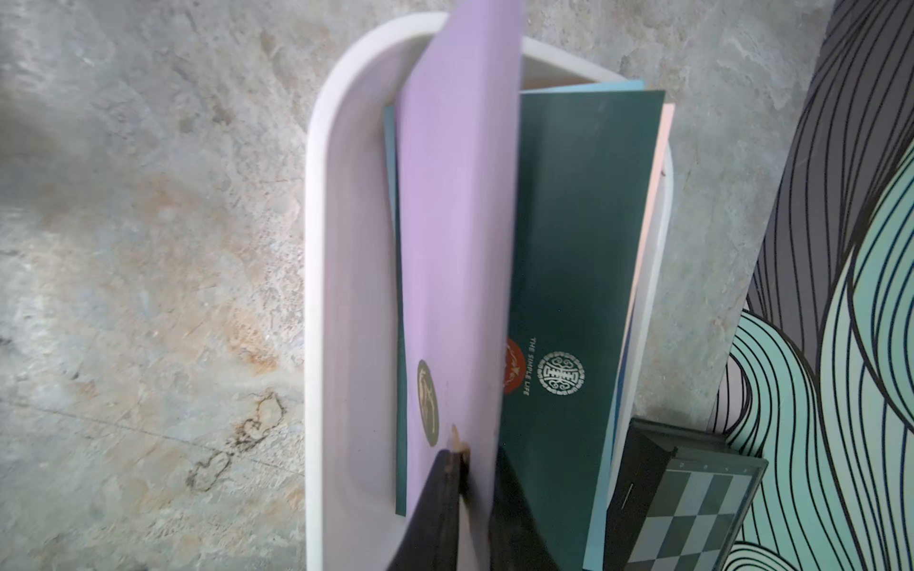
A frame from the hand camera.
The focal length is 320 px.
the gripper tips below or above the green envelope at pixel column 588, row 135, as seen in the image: below
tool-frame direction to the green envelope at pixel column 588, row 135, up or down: up
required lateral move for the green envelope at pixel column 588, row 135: right
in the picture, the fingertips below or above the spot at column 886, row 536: above
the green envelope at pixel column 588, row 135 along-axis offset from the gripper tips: 4.2 cm
